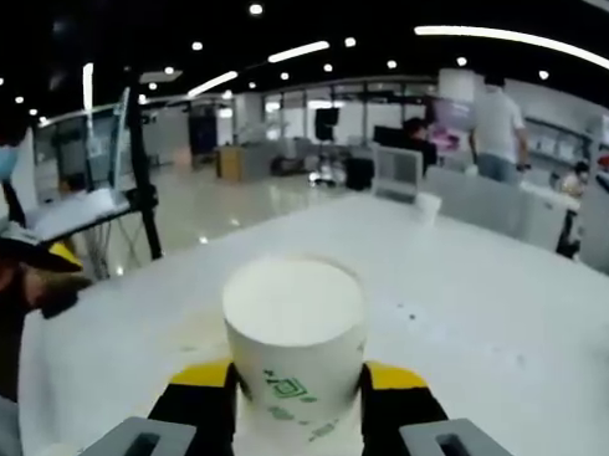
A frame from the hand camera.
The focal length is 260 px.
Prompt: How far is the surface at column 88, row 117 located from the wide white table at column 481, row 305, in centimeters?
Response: About 644.0cm.

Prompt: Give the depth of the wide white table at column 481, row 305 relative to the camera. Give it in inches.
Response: About 15.3in.

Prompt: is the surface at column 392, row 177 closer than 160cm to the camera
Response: No.

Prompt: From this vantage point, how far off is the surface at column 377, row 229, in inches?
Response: About 28.9in.

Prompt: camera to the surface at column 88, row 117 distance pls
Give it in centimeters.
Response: About 379.1cm.

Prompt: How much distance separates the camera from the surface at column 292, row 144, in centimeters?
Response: About 510.0cm.

